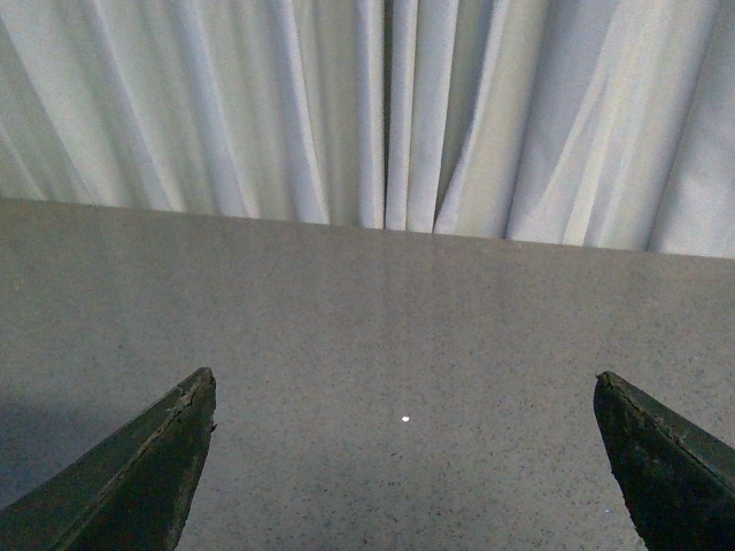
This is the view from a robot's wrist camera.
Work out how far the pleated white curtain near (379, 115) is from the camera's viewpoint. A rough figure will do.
Approx. 0.58 metres.

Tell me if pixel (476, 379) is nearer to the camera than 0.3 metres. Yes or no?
No.

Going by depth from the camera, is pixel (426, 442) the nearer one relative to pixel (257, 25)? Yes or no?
Yes.

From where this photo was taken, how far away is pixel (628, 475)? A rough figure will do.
Approx. 0.09 metres.

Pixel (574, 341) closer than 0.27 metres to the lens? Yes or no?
No.

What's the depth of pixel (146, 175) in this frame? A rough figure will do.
Approx. 0.75 metres.

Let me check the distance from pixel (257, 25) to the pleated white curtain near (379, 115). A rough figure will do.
Approx. 0.20 metres.

